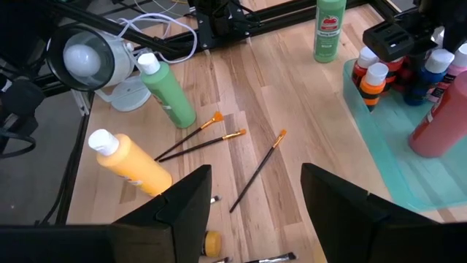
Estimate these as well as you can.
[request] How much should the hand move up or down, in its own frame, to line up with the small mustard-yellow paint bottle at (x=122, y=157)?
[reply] down 8.4 centimetres
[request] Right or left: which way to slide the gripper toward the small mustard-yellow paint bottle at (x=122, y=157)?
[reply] left
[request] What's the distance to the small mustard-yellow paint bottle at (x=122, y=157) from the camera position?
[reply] 30.7 centimetres
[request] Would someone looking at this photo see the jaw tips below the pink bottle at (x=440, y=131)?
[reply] yes
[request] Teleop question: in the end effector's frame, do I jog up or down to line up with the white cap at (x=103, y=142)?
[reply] down
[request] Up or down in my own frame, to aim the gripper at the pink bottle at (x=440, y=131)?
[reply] down
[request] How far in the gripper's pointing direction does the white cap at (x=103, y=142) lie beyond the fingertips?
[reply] 17.2 centimetres
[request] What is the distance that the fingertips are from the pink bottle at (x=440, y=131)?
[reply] 32.2 centimetres
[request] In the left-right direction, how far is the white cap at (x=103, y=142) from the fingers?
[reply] left 17.9 centimetres
